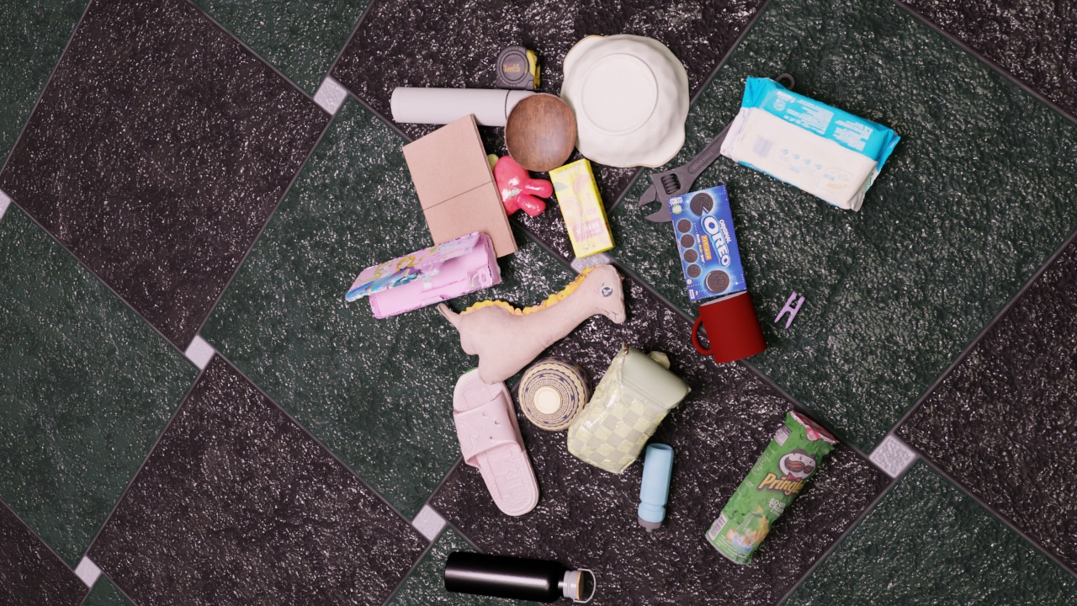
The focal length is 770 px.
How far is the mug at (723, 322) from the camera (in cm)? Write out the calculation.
Edges: (691, 340), (758, 320)
True span ≈ 9.8 cm
Span in pixels = √((758 - 691)² + (340 - 320)²) = 70 px
Depth = focal length × true span / span in pixels = 770 × 9.8 / 70 = 107.8 cm
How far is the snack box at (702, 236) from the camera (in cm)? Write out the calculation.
Edges: (696, 191), (718, 295)
True span ≈ 15.0 cm
Span in pixels = √((718 - 696)² + (295 - 191)²) = 106 px
Depth = focal length × true span / span in pixels = 770 × 15.0 / 106 = 109.0 cm
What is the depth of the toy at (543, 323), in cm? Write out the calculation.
Edges: (461, 346), (625, 307)
True span ≈ 25.1 cm
Span in pixels = √((625 - 461)² + (346 - 307)²) = 169 px
Depth = focal length × true span / span in pixels = 770 × 25.1 / 169 = 114.4 cm
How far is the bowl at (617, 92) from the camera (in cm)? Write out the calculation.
Edges: (624, 34), (624, 167)
True span ≈ 18.8 cm
Span in pixels = 167 - 34 = 133 px
Depth = focal length × true span / span in pixels = 770 × 18.8 / 133 = 108.8 cm
